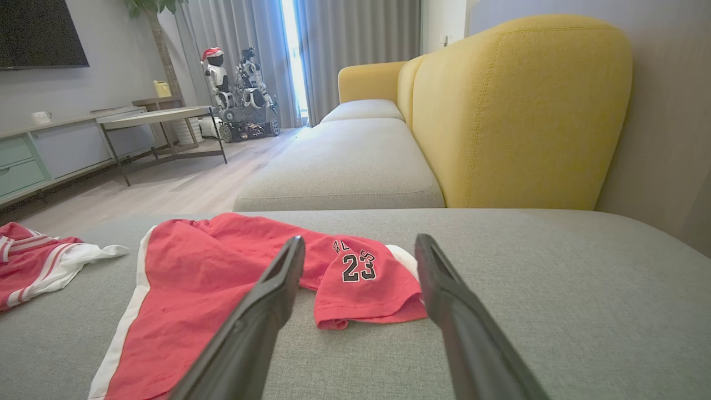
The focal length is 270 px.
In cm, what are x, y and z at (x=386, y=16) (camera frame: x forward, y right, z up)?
(316.1, 36.4, 242.3)

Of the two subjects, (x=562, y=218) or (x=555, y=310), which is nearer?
(x=555, y=310)

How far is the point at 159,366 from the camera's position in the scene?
0.236m

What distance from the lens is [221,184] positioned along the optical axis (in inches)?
73.94

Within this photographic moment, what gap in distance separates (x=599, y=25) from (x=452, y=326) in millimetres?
665

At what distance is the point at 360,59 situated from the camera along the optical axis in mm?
3382

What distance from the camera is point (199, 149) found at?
3.007 m

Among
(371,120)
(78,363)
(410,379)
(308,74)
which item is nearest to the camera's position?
(410,379)

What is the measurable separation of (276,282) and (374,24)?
3.937m

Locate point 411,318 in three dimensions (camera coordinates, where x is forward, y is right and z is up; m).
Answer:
(0.258, 0.052, -0.090)

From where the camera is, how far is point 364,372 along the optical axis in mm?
222

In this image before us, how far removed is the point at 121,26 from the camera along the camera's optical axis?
2.588 m

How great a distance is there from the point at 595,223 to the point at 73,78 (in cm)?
345.1

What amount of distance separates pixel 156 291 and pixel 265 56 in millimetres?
3929

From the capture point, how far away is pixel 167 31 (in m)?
3.116

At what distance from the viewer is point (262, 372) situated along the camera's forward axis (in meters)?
0.069

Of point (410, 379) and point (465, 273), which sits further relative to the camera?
point (465, 273)

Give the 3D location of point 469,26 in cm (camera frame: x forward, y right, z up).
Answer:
(152.4, 64.8, 112.0)

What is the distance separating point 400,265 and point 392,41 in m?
3.746

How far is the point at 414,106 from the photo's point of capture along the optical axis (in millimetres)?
1416

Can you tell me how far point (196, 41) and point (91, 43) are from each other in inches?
54.38

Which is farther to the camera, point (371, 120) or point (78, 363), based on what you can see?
point (371, 120)

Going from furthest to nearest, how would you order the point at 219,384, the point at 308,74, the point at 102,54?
the point at 308,74, the point at 102,54, the point at 219,384
